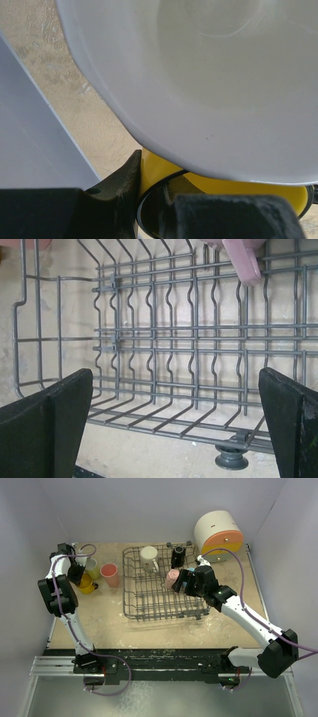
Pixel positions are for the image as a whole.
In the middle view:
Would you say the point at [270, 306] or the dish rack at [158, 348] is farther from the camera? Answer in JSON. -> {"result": "dish rack at [158, 348]"}
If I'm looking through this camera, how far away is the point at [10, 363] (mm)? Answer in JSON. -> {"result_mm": 543}
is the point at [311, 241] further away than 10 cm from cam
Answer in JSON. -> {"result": true}
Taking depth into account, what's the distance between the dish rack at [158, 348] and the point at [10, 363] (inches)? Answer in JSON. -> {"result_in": 13.0}
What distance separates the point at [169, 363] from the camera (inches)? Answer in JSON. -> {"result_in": 14.2}
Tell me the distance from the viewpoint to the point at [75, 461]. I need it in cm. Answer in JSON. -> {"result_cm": 13.0}
